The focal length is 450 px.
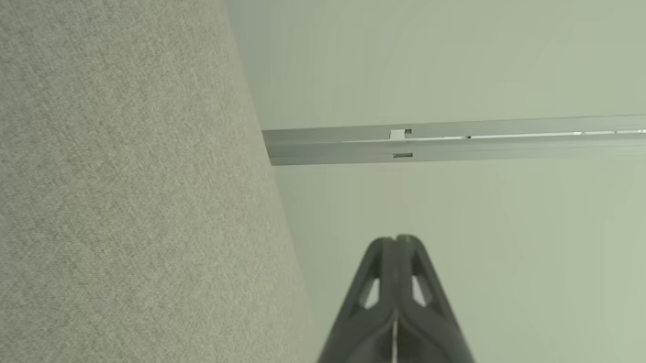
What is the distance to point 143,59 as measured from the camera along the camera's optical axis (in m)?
0.249

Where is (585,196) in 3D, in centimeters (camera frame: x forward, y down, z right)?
(65.3, 2.2, 40.9)

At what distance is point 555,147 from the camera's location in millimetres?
626

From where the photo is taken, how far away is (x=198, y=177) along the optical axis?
297mm

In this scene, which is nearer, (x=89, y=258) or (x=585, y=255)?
(x=89, y=258)

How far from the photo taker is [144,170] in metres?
0.242

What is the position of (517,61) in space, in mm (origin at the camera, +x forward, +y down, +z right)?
(570, -156, 252)

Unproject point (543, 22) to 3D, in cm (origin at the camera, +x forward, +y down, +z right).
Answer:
(53.6, -19.6, 26.9)

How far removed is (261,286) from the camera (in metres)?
0.396

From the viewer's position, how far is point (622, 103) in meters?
0.566

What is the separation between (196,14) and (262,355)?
0.269 m

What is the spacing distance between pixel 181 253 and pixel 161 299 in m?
0.031

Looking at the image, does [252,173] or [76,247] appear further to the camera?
[252,173]

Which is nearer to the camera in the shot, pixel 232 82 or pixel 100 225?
pixel 100 225

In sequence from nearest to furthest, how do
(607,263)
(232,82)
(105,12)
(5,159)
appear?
1. (5,159)
2. (105,12)
3. (232,82)
4. (607,263)

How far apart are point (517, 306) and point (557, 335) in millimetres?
111

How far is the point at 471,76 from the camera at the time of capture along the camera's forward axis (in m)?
0.604

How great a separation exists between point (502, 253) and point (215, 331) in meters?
0.579

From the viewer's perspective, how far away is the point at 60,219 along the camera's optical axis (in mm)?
188

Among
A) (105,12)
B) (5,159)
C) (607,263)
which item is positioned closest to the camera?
(5,159)

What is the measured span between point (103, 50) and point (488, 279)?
27.80 inches

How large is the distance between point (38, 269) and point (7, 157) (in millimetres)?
42

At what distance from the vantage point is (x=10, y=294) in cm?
16.6
